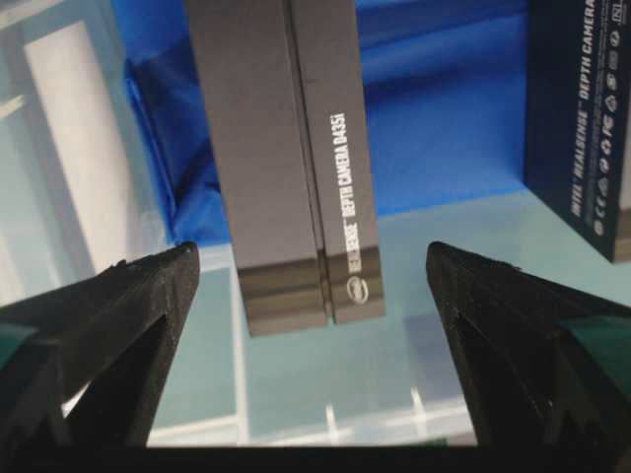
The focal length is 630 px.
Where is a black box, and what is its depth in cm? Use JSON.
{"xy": [279, 66], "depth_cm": 20.5}
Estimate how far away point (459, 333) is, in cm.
14.1
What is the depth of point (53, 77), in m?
0.20
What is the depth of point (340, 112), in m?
0.21
